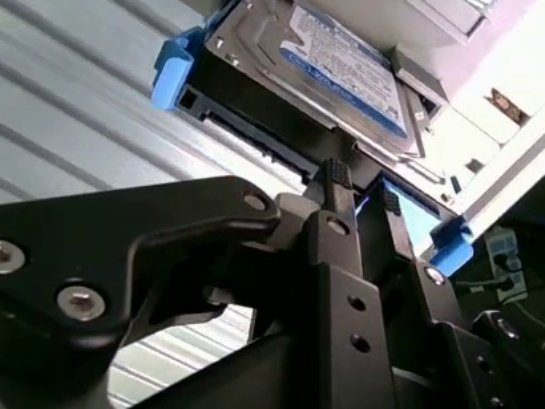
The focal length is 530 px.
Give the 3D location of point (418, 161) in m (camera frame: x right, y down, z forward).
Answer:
(0.053, -0.016, 0.189)

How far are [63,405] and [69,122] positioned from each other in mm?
307

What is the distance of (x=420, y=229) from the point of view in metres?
0.178

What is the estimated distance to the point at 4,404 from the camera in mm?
66

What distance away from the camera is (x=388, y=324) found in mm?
117

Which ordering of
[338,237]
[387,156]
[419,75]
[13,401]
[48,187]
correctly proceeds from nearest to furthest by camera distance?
[13,401]
[338,237]
[387,156]
[419,75]
[48,187]

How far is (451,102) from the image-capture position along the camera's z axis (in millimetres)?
315

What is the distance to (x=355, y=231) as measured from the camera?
120 millimetres

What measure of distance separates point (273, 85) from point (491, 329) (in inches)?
3.84

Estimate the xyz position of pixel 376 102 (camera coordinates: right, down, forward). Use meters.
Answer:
(0.042, -0.041, 0.213)

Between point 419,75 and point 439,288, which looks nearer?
point 439,288

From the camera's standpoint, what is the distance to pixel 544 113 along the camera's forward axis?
0.312 m

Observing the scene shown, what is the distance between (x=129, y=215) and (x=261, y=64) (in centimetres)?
9.7

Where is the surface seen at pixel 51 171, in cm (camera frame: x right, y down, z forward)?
(-14.8, -2.1, 36.9)

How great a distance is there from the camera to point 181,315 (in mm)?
104

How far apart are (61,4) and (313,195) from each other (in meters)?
0.237

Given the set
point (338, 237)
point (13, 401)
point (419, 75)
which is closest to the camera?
point (13, 401)

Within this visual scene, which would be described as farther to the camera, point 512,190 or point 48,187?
point 48,187

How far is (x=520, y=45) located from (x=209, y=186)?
257 mm

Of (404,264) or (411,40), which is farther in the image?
(411,40)

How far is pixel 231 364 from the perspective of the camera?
0.257 ft

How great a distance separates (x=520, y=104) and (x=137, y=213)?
28.6 centimetres

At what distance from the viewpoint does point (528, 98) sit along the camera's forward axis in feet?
1.013
